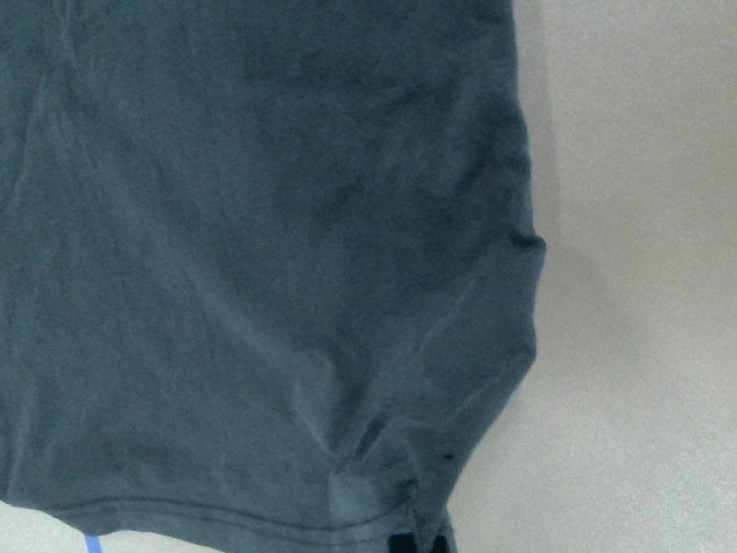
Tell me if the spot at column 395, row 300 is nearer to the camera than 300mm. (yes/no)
yes
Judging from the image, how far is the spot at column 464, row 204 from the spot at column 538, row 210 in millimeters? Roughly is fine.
roughly 28mm
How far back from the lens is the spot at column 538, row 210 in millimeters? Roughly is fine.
roughly 207mm
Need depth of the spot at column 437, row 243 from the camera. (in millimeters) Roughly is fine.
roughly 216mm
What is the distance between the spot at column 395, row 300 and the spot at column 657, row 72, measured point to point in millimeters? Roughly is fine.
roughly 126mm
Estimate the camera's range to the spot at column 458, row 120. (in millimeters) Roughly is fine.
roughly 206mm
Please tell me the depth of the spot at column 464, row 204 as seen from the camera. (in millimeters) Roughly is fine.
roughly 211mm
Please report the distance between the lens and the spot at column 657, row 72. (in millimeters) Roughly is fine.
roughly 186mm
